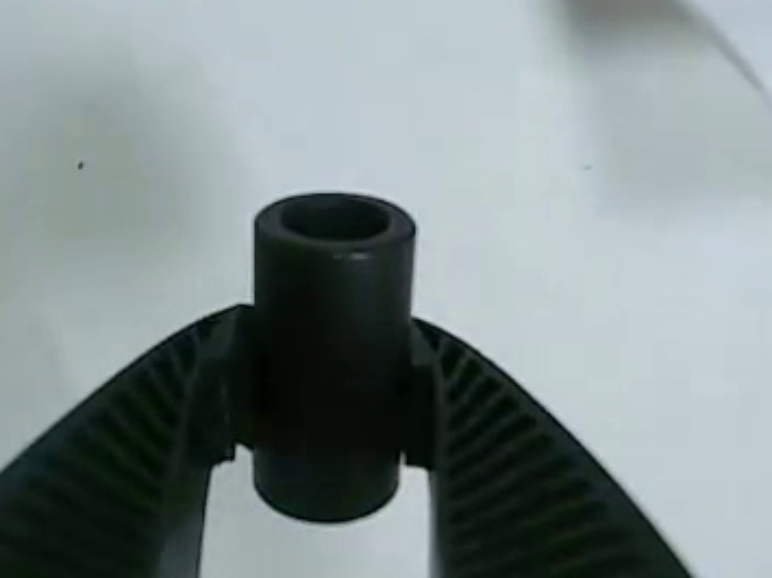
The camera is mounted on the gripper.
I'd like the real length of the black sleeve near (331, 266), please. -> About 44 mm.
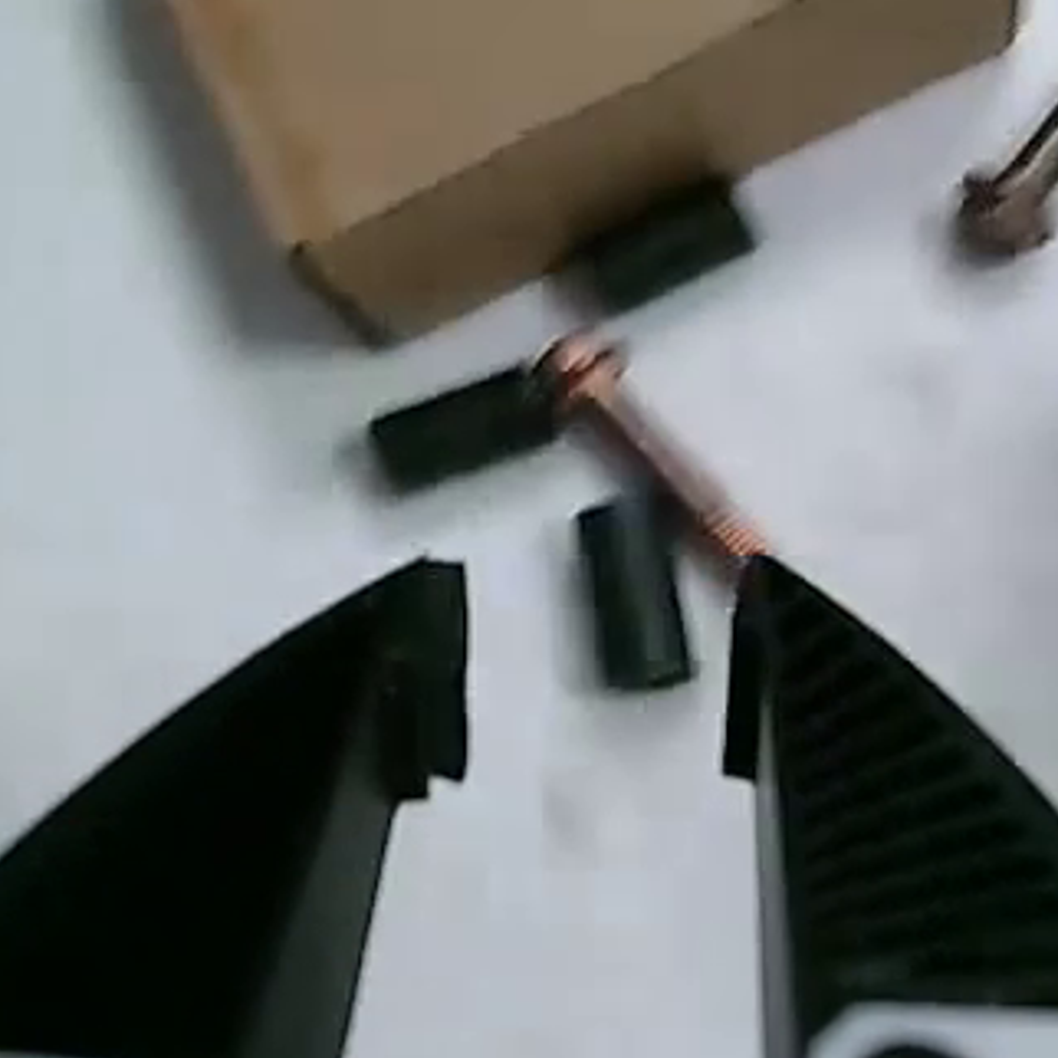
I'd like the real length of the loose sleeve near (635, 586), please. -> About 36 mm.
